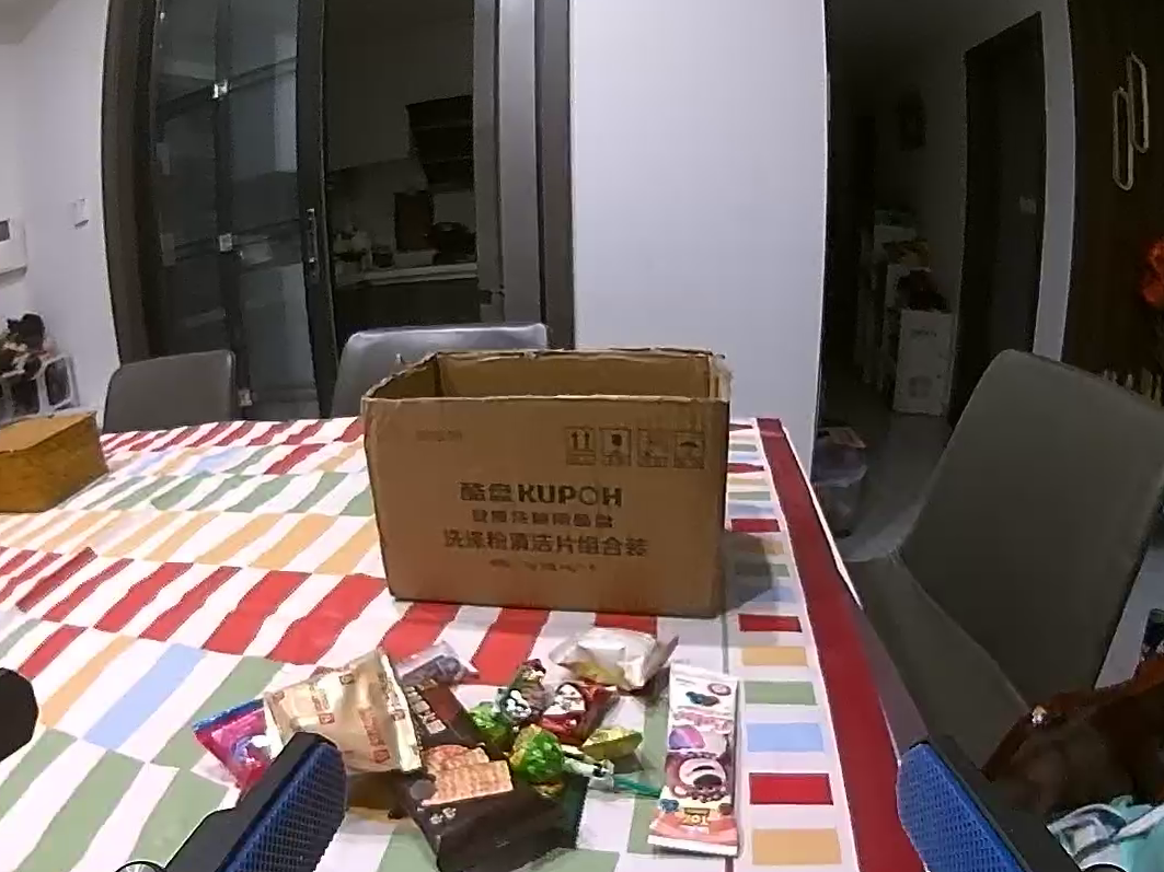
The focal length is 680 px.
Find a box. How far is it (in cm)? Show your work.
Pixel: (523, 477)
Edges: (369, 472), (724, 484)
Size in the image = √((724 - 369)² + (484 - 472)²) = 355 px
True size ≈ 22.6 cm
Distance = focal length × true size / size in the image = 680 × 22.6 / 355 = 43.3 cm
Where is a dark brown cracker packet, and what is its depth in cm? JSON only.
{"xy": [475, 817], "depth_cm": 26.3}
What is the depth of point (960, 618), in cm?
82.8
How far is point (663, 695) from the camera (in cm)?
37.6
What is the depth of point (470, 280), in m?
3.447
